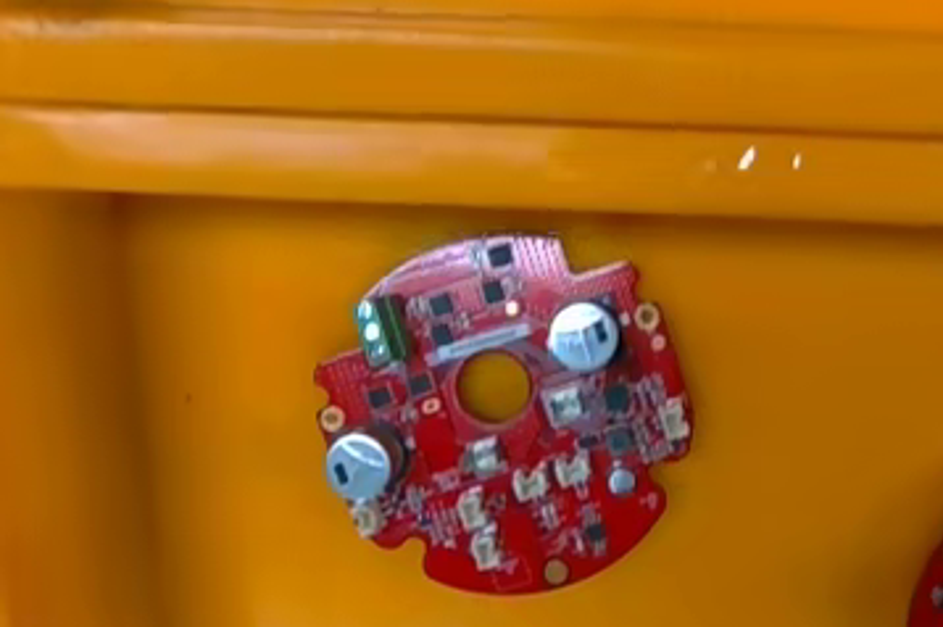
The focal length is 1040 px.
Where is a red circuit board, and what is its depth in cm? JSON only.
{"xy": [541, 493], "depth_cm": 26.2}
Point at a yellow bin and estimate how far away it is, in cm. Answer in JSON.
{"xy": [907, 133], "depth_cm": 18.9}
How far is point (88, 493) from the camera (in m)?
0.26
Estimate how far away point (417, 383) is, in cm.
26.2
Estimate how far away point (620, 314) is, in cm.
25.8
